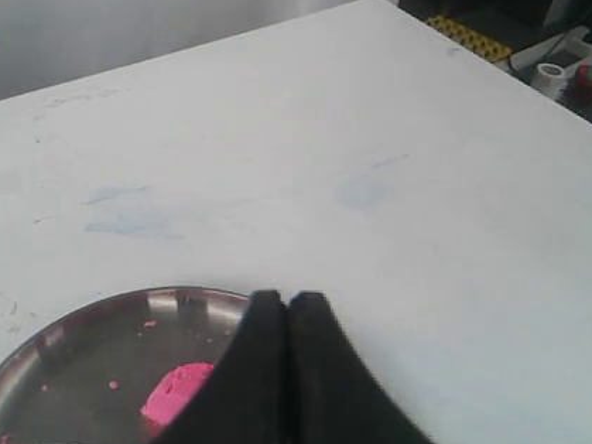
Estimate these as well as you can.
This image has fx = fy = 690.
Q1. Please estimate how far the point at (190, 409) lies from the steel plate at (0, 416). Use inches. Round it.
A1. 16

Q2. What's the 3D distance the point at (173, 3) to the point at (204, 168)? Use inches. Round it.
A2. 13

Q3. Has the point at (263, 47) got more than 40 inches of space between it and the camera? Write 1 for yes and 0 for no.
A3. 0

